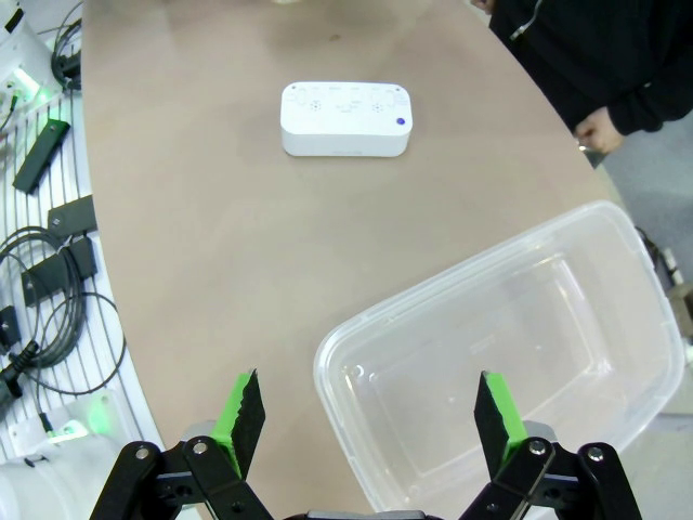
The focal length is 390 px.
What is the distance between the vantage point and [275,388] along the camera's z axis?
356 millimetres

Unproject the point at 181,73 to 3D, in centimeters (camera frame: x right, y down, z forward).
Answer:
(-21.8, -25.7, 44.4)

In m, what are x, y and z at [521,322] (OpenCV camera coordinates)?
(0.184, 0.057, 0.386)

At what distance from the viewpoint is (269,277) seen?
383 millimetres

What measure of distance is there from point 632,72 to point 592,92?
0.090 m

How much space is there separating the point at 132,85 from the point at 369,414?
500 millimetres

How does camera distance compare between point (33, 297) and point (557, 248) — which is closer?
point (557, 248)

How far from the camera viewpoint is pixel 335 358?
0.893 ft

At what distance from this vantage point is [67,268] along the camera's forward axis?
0.491 meters

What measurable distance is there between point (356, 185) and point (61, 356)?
49.3cm

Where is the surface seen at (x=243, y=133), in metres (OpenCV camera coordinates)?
(-0.119, -0.153, 0.423)

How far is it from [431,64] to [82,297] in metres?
0.598

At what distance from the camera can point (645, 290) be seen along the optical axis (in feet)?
1.022

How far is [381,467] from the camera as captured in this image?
0.336 metres

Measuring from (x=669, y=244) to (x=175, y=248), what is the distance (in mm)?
2111

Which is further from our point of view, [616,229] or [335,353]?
[616,229]

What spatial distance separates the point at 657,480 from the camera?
89.0 centimetres

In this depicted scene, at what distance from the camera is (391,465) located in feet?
1.122

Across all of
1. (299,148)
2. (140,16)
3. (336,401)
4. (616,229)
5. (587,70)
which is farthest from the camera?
(587,70)

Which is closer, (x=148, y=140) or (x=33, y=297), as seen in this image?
(x=148, y=140)

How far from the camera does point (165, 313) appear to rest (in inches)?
14.44

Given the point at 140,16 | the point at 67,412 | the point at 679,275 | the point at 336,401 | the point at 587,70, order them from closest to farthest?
the point at 336,401
the point at 67,412
the point at 140,16
the point at 587,70
the point at 679,275

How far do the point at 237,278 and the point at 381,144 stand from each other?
7.90 inches
